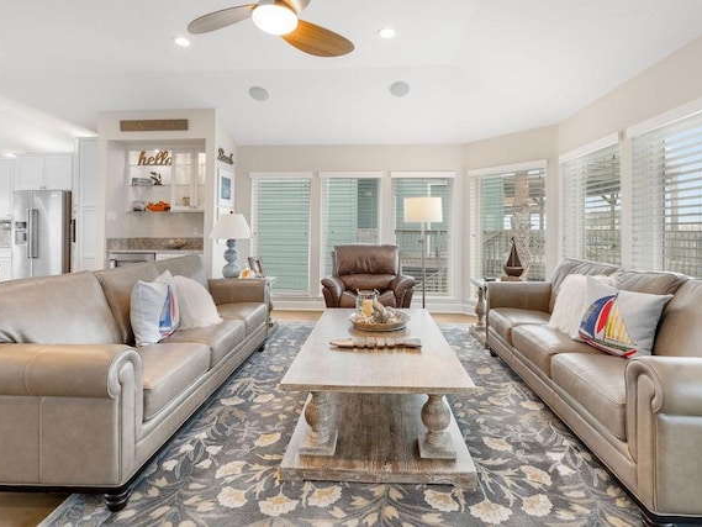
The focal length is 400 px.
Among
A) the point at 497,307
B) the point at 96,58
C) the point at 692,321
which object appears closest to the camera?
the point at 692,321

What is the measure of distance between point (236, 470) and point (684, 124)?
376cm

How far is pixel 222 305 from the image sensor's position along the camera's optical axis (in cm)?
376

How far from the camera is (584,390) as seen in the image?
6.10 feet

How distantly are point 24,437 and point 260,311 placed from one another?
214cm

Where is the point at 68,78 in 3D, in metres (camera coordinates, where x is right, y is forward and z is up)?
(-3.36, 4.88, 2.20)

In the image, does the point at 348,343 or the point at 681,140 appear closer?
the point at 348,343

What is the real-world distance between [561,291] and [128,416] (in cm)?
280

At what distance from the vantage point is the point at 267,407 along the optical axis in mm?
2556

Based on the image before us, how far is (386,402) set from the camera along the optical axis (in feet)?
7.88

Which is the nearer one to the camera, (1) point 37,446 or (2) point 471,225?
(1) point 37,446

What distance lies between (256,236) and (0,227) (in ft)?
15.5

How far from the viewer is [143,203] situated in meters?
5.95

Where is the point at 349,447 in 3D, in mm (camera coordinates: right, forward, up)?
(-4, 1930, -881)

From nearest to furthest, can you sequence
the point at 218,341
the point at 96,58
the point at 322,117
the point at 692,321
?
the point at 692,321 → the point at 218,341 → the point at 96,58 → the point at 322,117

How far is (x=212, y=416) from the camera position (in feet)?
7.97

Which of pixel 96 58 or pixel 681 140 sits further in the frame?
pixel 96 58

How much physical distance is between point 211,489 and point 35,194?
6.73 m

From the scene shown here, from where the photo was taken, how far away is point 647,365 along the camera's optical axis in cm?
143

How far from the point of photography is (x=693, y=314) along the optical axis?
199 centimetres

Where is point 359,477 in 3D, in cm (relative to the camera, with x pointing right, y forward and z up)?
(4, 174, -92)

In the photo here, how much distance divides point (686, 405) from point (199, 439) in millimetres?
2155

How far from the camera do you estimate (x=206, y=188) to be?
212 inches
